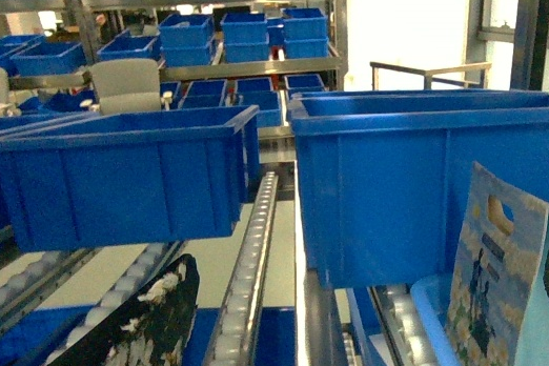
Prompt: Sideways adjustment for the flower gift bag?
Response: Right by 9.4 centimeters.

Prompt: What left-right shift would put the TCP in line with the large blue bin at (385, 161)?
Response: Right by 3.7 centimeters.

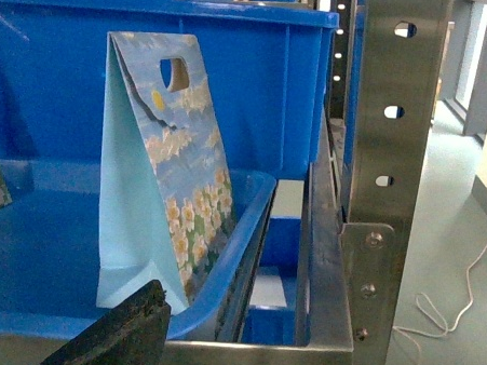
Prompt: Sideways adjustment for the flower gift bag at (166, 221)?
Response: Left by 8.6 centimeters.

